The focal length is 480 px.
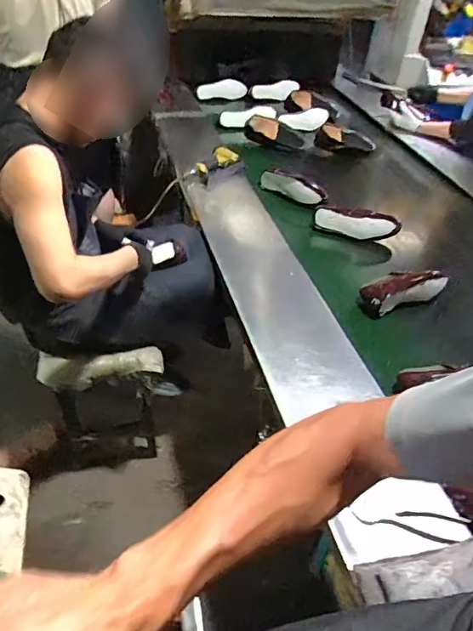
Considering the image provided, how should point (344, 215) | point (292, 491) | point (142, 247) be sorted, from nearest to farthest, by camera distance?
point (292, 491) → point (142, 247) → point (344, 215)

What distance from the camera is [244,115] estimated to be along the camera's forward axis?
204.8 cm

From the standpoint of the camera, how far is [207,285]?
1.32 meters

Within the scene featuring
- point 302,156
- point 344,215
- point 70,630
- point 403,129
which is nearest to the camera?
point 70,630

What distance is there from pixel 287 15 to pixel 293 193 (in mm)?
1311

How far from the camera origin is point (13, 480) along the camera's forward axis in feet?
2.41

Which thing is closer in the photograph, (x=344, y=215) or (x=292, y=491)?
(x=292, y=491)

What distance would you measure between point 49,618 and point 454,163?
95.23 inches

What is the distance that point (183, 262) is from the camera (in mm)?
1307

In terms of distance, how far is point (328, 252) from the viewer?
1.46 m

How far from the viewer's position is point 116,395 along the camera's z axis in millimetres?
1626

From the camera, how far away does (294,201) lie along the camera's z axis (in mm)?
1713

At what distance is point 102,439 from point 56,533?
0.30m

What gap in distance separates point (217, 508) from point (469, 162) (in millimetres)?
2336

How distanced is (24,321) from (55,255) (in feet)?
1.43

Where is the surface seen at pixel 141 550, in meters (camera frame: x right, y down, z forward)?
(-0.073, 0.181, 0.367)

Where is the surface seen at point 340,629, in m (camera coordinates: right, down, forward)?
(0.129, 0.390, 0.592)

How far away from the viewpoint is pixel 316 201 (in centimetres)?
161.2

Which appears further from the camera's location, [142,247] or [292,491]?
[142,247]

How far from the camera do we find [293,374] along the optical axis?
101.9 cm

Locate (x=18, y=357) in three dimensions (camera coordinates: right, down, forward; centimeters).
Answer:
(-104.8, 20.2, 229.1)

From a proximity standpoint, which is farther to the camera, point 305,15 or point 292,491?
point 305,15

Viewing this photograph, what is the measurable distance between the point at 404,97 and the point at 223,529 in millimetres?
2560
